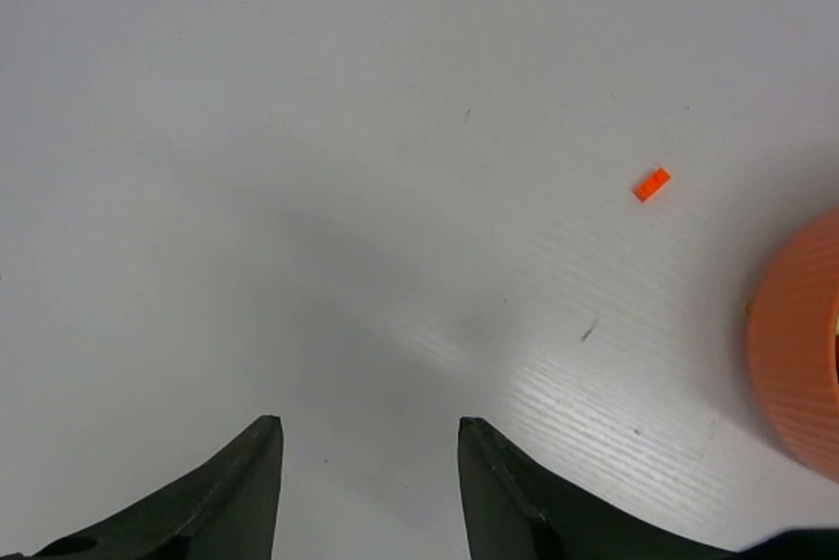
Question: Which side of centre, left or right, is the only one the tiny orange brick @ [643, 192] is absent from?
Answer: Left

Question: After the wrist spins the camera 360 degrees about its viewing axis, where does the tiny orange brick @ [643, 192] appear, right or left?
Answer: Right

